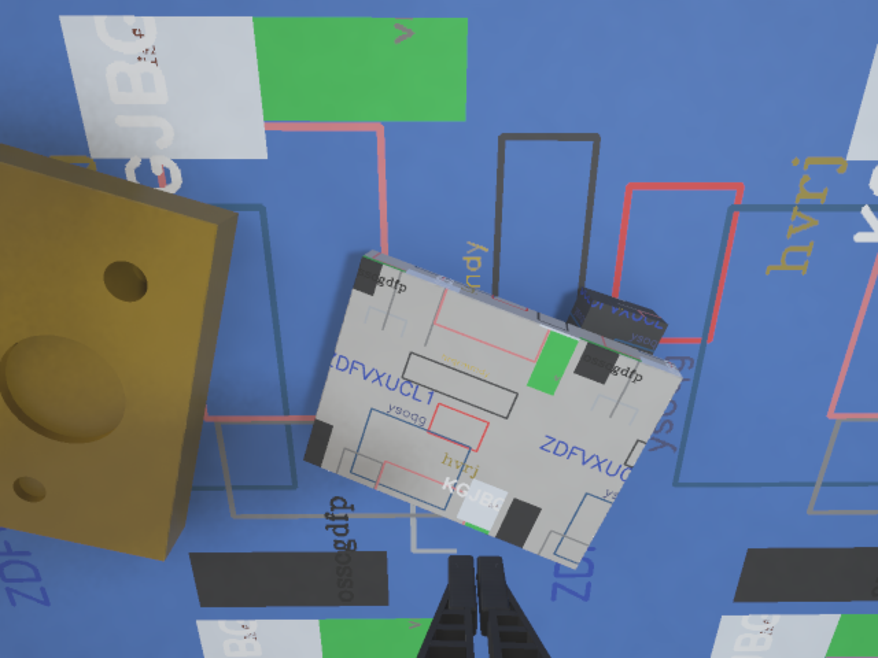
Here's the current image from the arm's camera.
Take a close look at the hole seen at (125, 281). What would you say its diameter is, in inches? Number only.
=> 0.6
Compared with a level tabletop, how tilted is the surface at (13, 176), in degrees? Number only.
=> 0
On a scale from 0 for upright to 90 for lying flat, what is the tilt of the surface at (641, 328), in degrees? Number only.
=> 90
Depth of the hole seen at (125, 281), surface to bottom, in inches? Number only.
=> 0.8
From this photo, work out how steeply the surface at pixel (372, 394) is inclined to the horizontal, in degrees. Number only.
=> 11
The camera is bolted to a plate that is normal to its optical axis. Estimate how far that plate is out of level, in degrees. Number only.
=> 22
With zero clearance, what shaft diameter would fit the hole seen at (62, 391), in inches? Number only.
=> 1.9
